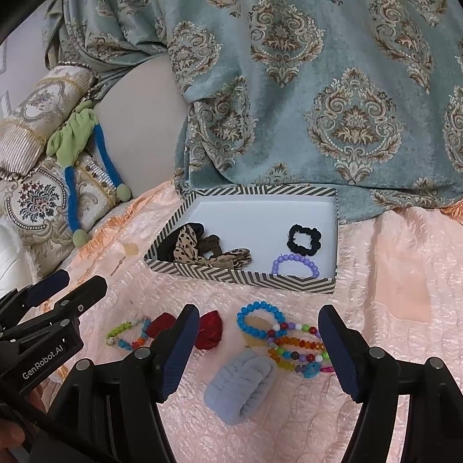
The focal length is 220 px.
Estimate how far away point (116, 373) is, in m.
0.062
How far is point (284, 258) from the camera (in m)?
0.344
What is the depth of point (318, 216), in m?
0.405
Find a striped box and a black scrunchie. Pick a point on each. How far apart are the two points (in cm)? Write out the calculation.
Striped box: pixel (256, 279), depth: about 30.5 cm
Black scrunchie: pixel (316, 235), depth: about 35.5 cm
Offset in the image plane: about 11.9 cm
Depth offset = 35.5 - 30.5 = 5.0 cm
Distance = sqrt(offset in the image plane^2 + depth offset^2) = sqrt(11.9^2 + 5.0^2) = 12.9 cm
